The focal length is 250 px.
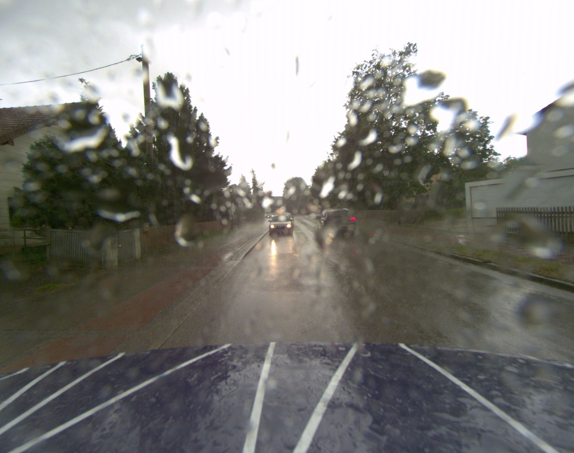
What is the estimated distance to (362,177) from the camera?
25.0m

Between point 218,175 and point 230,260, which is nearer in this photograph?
point 230,260

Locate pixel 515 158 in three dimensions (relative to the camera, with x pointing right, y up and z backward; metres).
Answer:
(49.08, 14.85, -56.99)

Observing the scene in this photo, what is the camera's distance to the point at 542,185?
1536 centimetres

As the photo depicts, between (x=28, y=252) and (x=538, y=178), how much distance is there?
24636 mm

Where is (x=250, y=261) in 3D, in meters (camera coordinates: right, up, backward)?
(-1.32, -1.22, -8.78)

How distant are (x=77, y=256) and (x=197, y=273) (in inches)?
174

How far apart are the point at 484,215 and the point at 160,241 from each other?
798 inches

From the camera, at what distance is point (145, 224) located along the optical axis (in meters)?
9.27

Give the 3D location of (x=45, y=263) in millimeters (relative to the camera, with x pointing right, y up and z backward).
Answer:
(-7032, -1061, -6912)

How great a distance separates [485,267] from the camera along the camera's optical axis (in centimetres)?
672

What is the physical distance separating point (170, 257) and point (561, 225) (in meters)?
14.1

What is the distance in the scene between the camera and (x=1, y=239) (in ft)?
27.2

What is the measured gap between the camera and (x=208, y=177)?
685 inches

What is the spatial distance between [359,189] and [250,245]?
1908cm

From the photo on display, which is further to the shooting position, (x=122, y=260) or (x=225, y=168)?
(x=225, y=168)

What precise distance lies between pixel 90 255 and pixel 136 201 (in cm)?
233

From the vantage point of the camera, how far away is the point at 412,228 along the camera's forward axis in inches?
698

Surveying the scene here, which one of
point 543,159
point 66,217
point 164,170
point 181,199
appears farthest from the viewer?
point 543,159

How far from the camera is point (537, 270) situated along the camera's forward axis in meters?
5.99

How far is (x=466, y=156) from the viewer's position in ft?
66.7

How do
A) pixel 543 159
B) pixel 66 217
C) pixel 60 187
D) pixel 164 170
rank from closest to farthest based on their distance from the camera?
pixel 60 187 → pixel 66 217 → pixel 164 170 → pixel 543 159

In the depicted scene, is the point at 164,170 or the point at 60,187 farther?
the point at 164,170
